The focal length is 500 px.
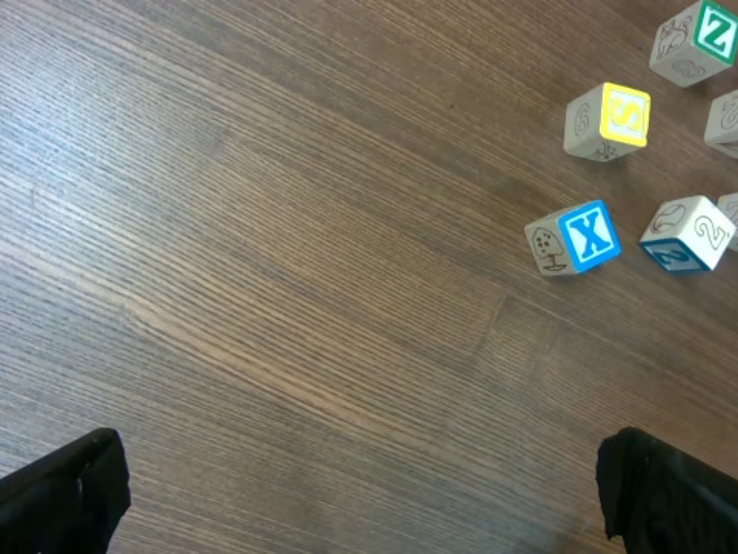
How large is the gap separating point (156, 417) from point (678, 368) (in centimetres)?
29.1

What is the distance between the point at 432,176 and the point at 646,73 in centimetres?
16.0

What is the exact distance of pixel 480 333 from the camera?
0.265m

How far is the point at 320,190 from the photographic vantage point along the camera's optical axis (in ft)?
0.813

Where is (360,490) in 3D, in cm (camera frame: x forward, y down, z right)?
(24.4, 10.5, -0.4)

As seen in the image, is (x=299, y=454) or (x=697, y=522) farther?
(x=299, y=454)

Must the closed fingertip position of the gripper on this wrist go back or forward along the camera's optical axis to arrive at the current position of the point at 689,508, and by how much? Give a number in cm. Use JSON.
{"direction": "back", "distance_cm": 2.2}

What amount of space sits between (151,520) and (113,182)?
0.499 ft

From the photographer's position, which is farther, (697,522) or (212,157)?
(212,157)

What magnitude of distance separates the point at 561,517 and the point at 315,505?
137 mm

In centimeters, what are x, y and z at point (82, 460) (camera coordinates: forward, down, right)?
(8.2, 3.0, -4.7)

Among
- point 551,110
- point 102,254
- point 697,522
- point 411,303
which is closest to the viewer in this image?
point 697,522

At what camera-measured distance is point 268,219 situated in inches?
9.48

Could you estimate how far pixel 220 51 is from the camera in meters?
0.240

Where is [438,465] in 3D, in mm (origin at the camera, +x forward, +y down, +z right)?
(255, 97, 36)

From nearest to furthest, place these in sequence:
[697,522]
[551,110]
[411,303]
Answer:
1. [697,522]
2. [411,303]
3. [551,110]

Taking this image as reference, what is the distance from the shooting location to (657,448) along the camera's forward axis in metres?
0.083

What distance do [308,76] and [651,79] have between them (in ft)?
0.695

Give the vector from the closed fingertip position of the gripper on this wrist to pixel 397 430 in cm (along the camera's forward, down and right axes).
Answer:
(15.5, 4.3, 1.5)

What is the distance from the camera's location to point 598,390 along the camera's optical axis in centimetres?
28.1

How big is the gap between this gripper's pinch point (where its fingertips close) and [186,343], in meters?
0.157

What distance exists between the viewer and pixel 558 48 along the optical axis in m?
0.288

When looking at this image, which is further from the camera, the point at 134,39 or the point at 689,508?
the point at 134,39

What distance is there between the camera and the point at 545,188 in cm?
28.0

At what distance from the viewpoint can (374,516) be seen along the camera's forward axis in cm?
24.5

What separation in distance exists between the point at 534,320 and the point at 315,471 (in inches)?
5.50

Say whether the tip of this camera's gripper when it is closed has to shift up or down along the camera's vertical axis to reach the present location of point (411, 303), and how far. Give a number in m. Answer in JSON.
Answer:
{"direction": "up", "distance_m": 0.020}
